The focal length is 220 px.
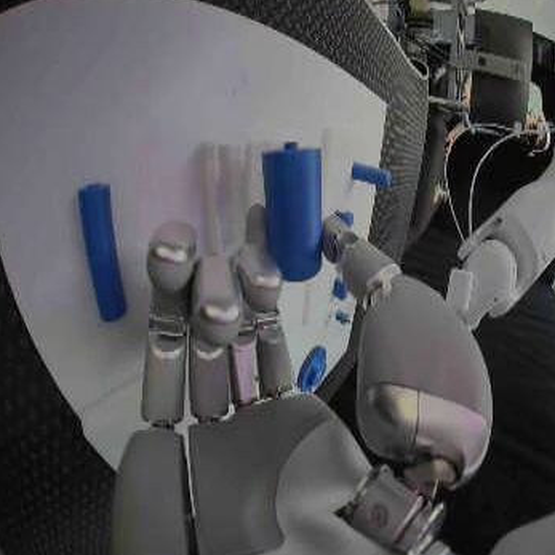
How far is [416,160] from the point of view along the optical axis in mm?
456

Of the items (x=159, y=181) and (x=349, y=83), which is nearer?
(x=159, y=181)

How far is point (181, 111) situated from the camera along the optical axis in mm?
91

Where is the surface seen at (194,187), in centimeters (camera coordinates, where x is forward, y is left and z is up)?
(11.0, 4.6, 3.9)

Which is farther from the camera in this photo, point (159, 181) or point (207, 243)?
point (207, 243)

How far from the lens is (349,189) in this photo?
225 millimetres

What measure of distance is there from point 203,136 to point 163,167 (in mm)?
26

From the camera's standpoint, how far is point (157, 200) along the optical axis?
98mm

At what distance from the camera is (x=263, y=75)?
0.372 ft

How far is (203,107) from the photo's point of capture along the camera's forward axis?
98 millimetres

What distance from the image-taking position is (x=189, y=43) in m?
0.079

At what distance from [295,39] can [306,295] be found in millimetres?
192

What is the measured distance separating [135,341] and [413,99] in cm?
53.6

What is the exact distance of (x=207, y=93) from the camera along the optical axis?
0.315ft

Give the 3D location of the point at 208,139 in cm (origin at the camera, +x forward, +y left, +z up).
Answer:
(10.6, 3.9, 6.0)

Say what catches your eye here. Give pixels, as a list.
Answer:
- slimmer blue pin (99, 250)
- blue cylinder (291, 208)

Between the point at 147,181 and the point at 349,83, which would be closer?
the point at 147,181
